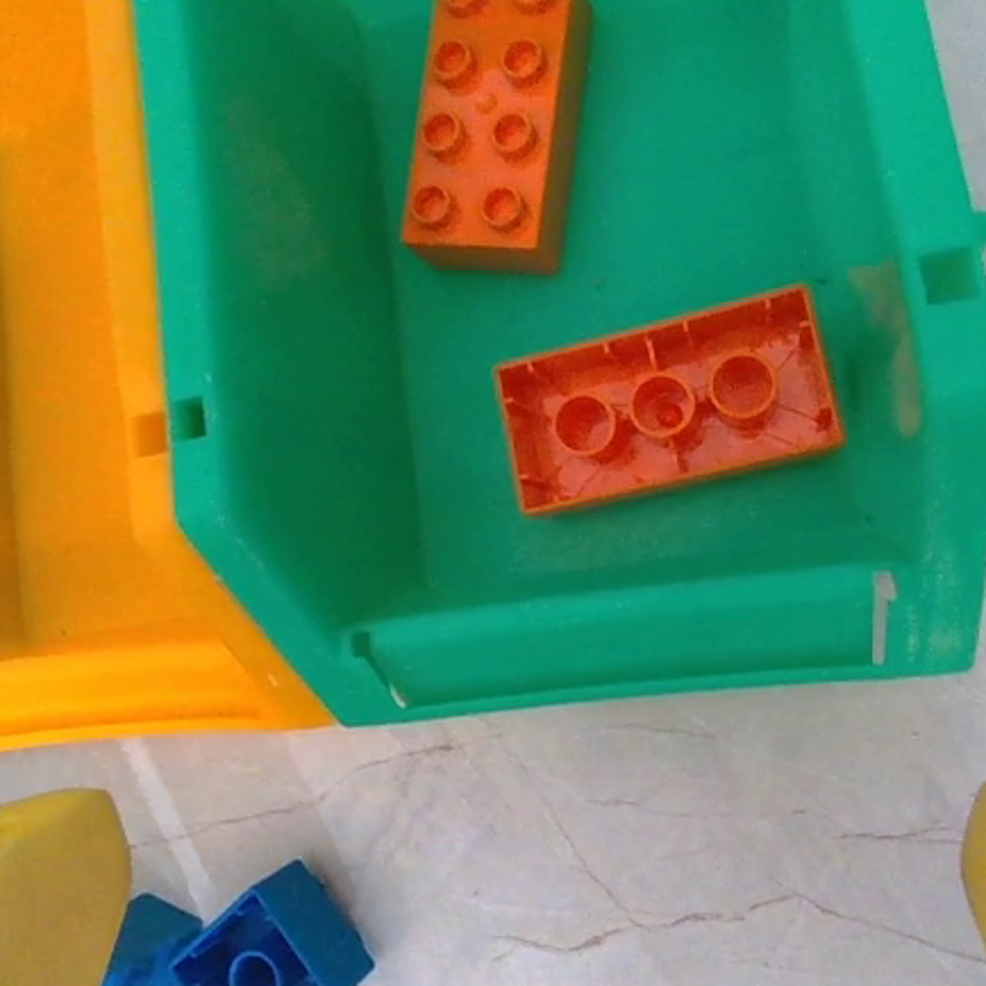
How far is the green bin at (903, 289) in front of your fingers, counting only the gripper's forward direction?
4.9 centimetres
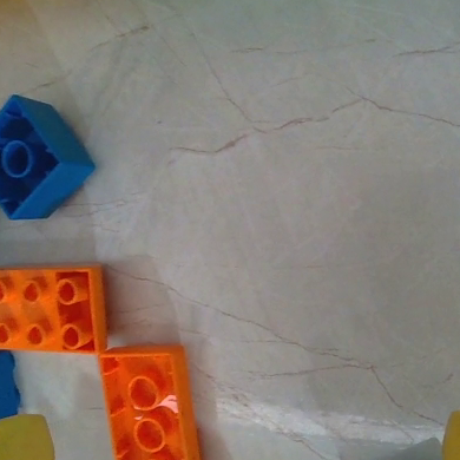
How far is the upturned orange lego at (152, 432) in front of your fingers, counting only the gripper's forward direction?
6.0 centimetres
